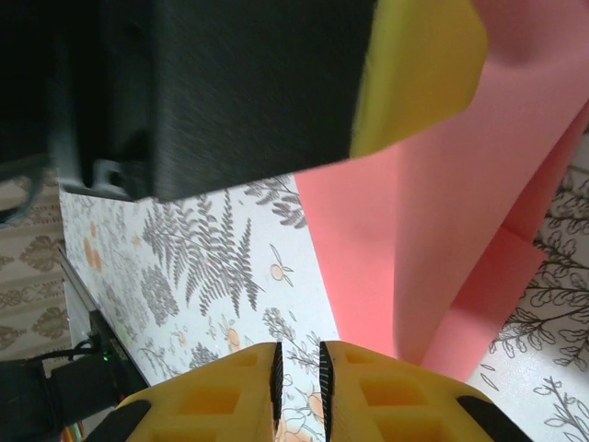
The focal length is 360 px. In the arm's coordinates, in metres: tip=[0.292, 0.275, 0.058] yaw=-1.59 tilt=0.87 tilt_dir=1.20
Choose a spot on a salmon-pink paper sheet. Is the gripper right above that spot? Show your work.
Salmon-pink paper sheet: pixel (403, 218)
Where the gripper would land: (396, 308)
Gap right in the image ≈ 0.002 m
Gap up in the image ≈ 0.031 m
Image right, in the arm's axes = (cos(yaw), sin(yaw)) = (cos(-1.59), sin(-1.59)) = (-0.019, -1.000)
Image up, in the arm's axes = (-sin(yaw), cos(yaw)) = (1.000, -0.019)
Move = gap right × image right + gap up × image up = 0.002 × (-0.019, -1.000) + 0.031 × (1.000, -0.019) = (0.031, -0.003) m
New position = tip + move = (0.292, 0.275) + (0.031, -0.003) = (0.323, 0.272) m
Distance to move = √(0.031² + (-0.003)²) = 0.031 m
Lined up (within 0.02 m)? 0.031 ≥ 0.02, so no
